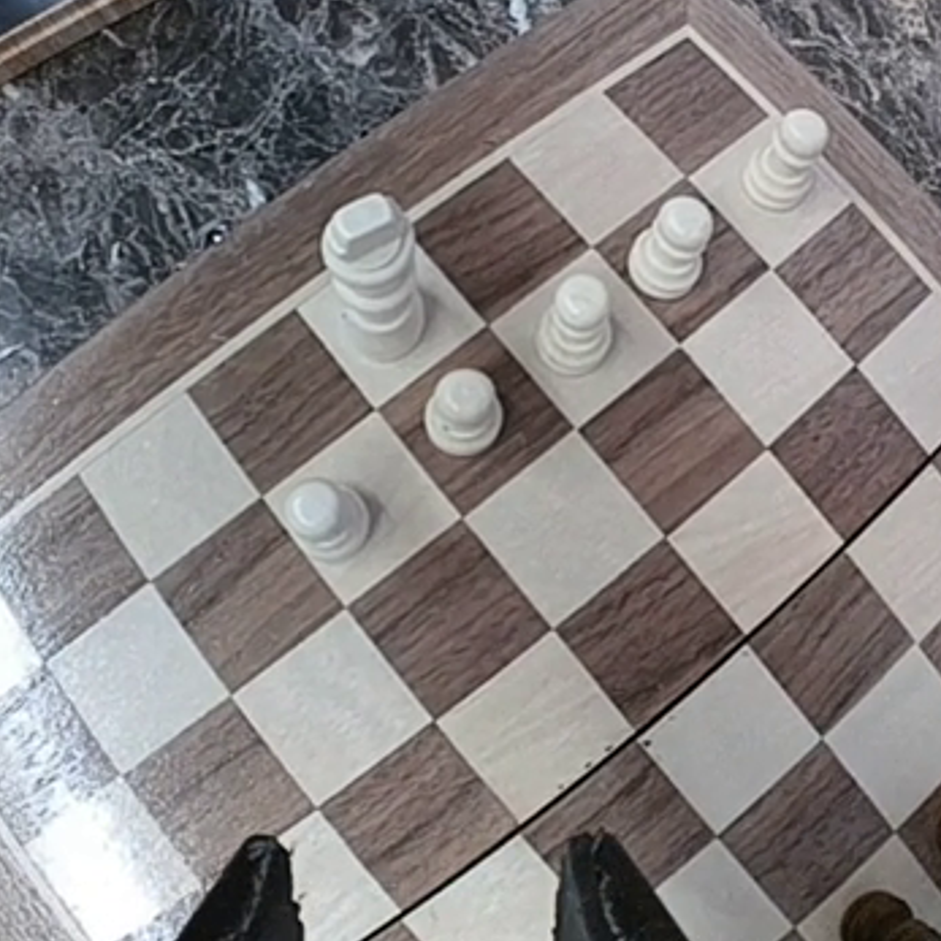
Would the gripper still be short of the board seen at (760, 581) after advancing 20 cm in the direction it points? no
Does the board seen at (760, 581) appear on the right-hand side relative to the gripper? yes
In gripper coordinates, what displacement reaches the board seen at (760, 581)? 7.1 cm to the right, then 2.7 cm down, then 9.1 cm forward
